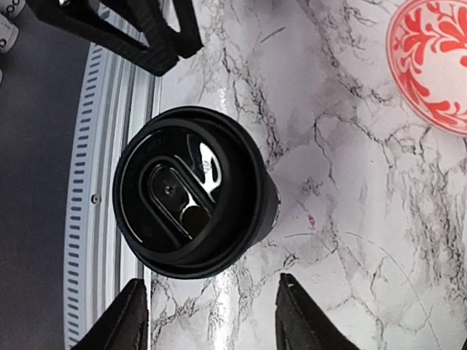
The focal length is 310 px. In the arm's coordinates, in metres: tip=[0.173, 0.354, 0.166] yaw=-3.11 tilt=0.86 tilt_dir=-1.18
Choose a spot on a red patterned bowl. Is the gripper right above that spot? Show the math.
Red patterned bowl: pixel (447, 38)
Spot straight below the gripper: (285, 259)
Offset right in the image ≈ 0.161 m
Offset up in the image ≈ 0.156 m
Image right, in the arm's axes = (cos(yaw), sin(yaw)) = (cos(-3.11), sin(-3.11)) = (-1.000, -0.032)
Image up, in the arm's axes = (-sin(yaw), cos(yaw)) = (0.032, -1.000)
Move = offset right × image right + offset up × image up = 0.161 × (-1.000, -0.032) + 0.156 × (0.032, -1.000) = (-0.156, -0.161) m
Goal = tip + move = (0.173, 0.354) + (-0.156, -0.161) = (0.017, 0.193) m
Length of the move = √((-0.156)² + (-0.161)²) = 0.224 m
Lined up (within 0.02 m)? 0.224 ≥ 0.02, so no
